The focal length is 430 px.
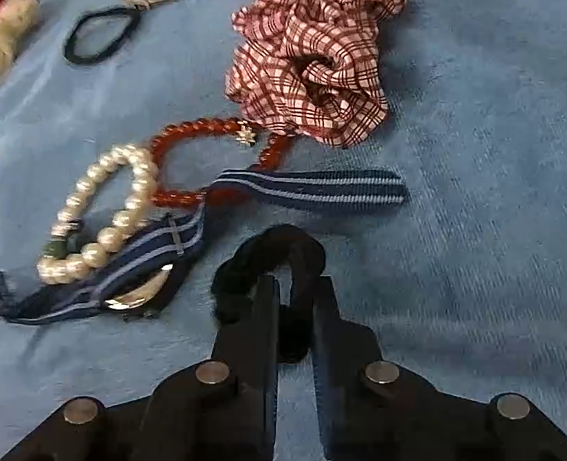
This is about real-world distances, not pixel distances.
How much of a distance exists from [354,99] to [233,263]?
6.7 cm

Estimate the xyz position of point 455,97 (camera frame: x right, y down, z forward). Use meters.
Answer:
(0.059, -0.044, 0.133)

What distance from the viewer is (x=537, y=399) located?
9.6 cm

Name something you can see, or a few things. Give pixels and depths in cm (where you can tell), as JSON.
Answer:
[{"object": "blue striped watch strap", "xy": [315, 188], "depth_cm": 14.6}, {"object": "black hair tie", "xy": [270, 261]}, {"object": "red bead bracelet", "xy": [212, 151]}, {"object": "red checked scrunchie", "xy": [322, 32], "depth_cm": 12.7}, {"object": "pearl bracelet", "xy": [102, 212]}]

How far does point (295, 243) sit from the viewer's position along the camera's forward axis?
0.133 metres

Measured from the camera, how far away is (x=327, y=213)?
146 mm

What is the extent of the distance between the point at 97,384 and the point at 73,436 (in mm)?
103

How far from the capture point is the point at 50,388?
0.521ft

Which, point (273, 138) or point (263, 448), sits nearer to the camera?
point (263, 448)

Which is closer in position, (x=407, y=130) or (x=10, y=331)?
(x=407, y=130)

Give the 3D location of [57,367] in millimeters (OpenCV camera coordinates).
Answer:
(-99, 63, 162)

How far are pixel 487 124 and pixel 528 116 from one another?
0.015 metres

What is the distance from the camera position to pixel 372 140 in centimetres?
14.7

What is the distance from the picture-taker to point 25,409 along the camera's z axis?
159mm

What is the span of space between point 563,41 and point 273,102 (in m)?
0.121

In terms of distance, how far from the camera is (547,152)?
11.6 centimetres

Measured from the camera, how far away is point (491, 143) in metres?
0.126

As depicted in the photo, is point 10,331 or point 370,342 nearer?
point 370,342
